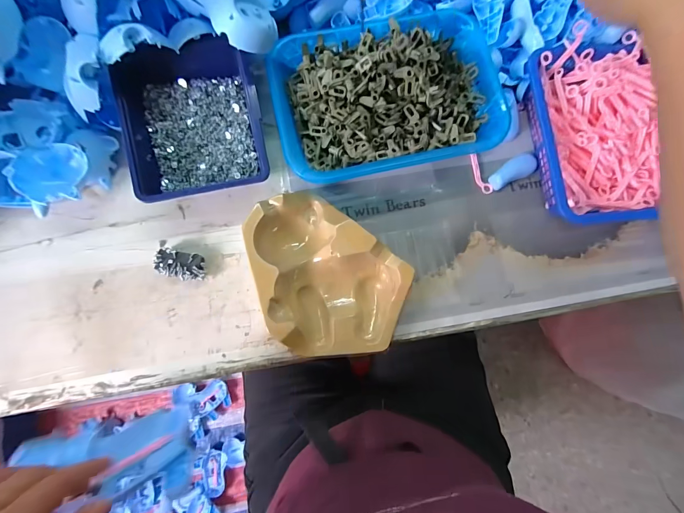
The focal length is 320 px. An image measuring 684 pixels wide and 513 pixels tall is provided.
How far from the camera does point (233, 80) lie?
38.7 cm

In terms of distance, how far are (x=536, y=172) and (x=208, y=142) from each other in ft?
1.352

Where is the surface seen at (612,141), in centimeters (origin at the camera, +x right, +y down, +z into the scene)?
(30.2, -12.9, 36.0)

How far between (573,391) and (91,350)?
4.165 feet

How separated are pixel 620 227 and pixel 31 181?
0.684 metres

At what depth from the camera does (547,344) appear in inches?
41.56

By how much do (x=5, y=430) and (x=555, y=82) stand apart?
1.564 m

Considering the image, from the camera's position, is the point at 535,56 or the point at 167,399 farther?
the point at 167,399

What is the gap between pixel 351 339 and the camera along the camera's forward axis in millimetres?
344

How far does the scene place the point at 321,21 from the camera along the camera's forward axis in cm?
40.7

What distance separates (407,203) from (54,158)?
407 mm

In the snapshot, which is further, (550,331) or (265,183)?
(550,331)

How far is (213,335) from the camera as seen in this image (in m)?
0.371

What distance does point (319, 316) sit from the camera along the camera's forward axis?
0.355m

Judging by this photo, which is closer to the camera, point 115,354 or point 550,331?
point 115,354

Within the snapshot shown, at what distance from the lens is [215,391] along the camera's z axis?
100.1 cm

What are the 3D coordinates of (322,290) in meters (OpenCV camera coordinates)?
(-0.022, 0.039, 0.364)

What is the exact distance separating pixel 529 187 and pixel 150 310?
0.486 m

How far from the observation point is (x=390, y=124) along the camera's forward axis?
370mm

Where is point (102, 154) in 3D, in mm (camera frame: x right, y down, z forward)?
(-287, -122, 386)

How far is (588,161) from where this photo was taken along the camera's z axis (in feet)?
1.239
